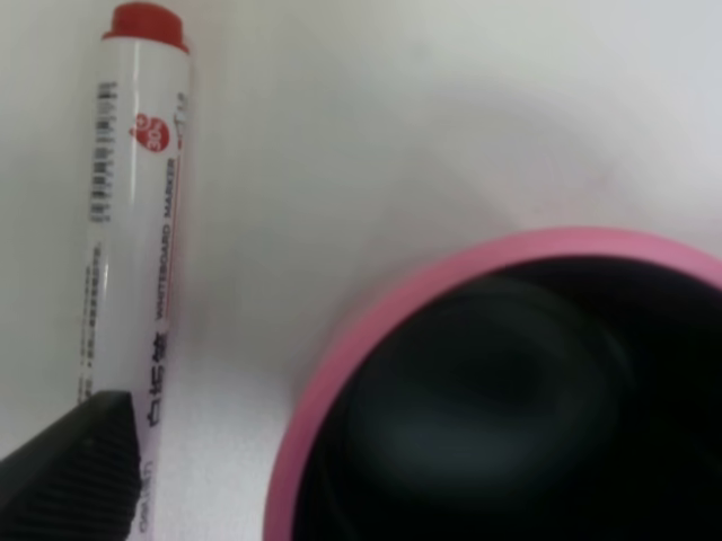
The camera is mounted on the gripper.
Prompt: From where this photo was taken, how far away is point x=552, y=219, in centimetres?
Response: 14.9 cm

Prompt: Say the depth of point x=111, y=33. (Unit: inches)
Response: 5.1 in

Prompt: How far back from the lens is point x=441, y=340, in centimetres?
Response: 14.4 cm

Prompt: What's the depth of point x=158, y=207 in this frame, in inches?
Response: 5.1 in

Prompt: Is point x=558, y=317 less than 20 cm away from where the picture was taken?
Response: Yep

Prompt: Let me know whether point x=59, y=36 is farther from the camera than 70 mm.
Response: Yep

